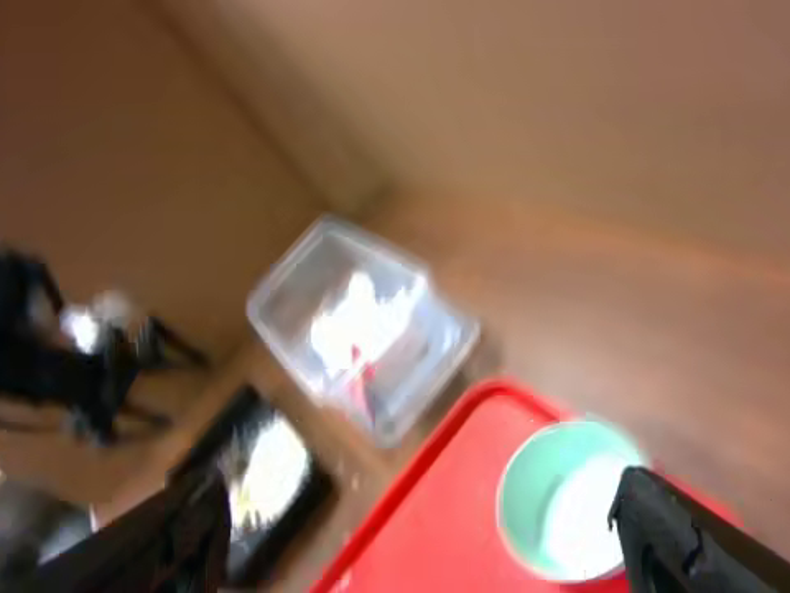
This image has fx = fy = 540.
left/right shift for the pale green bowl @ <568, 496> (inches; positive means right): 4.8
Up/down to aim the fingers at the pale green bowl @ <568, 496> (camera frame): down
